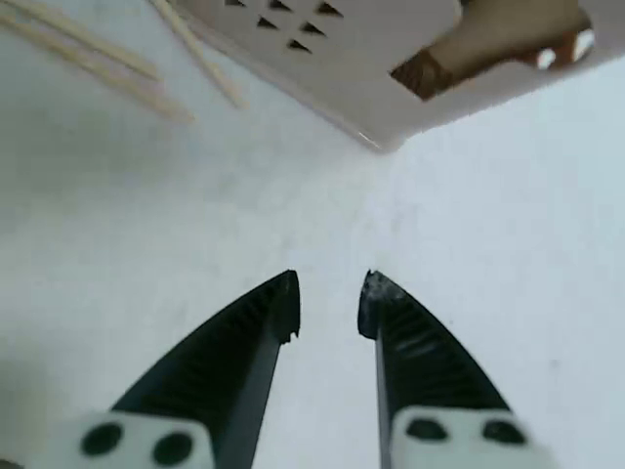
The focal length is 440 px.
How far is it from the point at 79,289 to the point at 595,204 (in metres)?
0.378

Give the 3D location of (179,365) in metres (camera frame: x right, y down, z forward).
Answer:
(-0.031, 0.029, 0.096)

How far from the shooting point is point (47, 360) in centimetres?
17.6

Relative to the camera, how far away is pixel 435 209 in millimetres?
282

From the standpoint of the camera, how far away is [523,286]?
12.33 inches

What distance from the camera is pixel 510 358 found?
0.978ft

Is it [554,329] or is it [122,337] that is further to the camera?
[554,329]

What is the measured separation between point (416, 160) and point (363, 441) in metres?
0.168

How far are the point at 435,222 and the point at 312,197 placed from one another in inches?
3.47

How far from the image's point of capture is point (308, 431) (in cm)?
22.4

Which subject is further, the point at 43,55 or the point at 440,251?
the point at 440,251

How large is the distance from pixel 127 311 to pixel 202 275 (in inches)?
1.40

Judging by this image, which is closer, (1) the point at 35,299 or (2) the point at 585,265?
(1) the point at 35,299

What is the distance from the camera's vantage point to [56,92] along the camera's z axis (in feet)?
0.619

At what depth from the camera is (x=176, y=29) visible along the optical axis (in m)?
0.217

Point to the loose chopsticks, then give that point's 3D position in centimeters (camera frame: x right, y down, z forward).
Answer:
(89, 50), at (-10.4, -8.3, 19.9)

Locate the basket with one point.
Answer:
(332, 50)

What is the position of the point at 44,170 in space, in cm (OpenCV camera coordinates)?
(-11.5, -2.7, 18.3)

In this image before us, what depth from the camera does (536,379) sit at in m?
0.308
